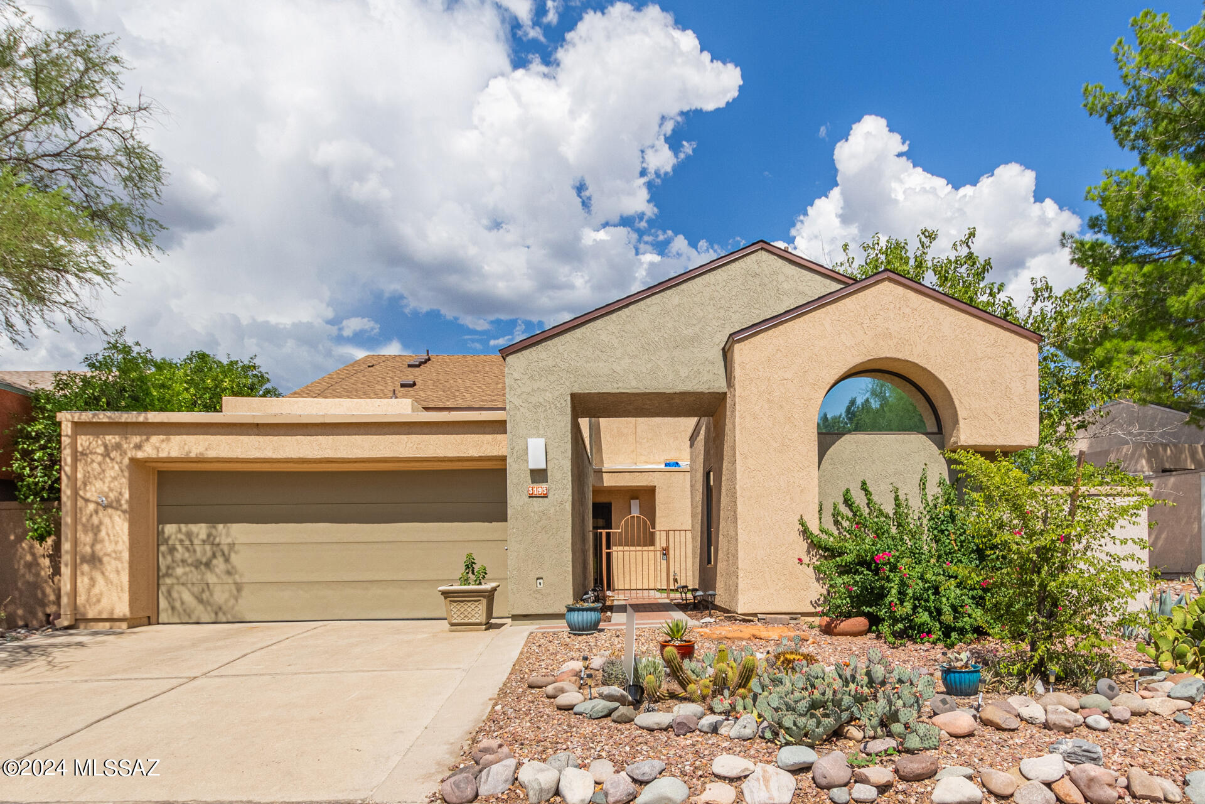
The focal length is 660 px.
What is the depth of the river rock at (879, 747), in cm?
460.5
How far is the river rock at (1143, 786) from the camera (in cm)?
417.6
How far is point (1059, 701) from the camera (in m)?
5.422
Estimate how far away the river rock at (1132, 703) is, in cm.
535.5
